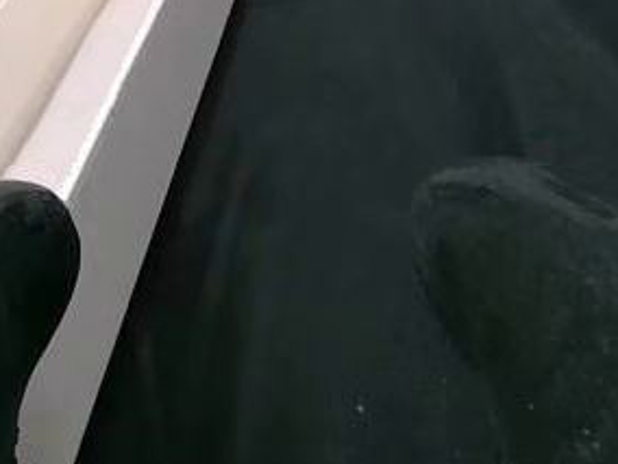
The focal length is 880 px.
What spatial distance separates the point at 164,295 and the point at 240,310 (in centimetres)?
1.7

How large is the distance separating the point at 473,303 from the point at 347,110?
5.27 inches

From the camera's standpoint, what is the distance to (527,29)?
0.233 meters

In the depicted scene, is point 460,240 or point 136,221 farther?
point 136,221

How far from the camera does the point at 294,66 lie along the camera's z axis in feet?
0.783

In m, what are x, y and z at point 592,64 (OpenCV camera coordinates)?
(0.066, -0.040, 0.215)

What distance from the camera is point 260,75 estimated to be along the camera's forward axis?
23.7cm

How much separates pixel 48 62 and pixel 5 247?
0.585 feet

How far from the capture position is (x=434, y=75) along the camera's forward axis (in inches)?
8.85

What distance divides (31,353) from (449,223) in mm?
45

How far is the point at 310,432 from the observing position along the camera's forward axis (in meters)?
0.151

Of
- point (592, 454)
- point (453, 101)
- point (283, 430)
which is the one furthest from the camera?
point (453, 101)

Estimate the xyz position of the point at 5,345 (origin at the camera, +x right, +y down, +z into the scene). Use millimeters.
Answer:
(-27, 10, 77)

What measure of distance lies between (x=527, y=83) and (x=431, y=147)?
30 mm

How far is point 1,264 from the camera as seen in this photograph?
80 millimetres

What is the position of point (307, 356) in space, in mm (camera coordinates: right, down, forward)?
(-1, 22, 164)

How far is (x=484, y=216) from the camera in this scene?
0.091m

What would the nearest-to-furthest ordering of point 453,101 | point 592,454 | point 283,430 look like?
point 592,454 < point 283,430 < point 453,101

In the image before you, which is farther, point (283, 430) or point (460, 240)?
point (283, 430)

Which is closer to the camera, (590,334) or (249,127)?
(590,334)

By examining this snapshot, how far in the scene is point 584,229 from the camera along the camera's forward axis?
83 mm

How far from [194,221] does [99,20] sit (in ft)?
0.386

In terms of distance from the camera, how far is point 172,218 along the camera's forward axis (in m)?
0.197
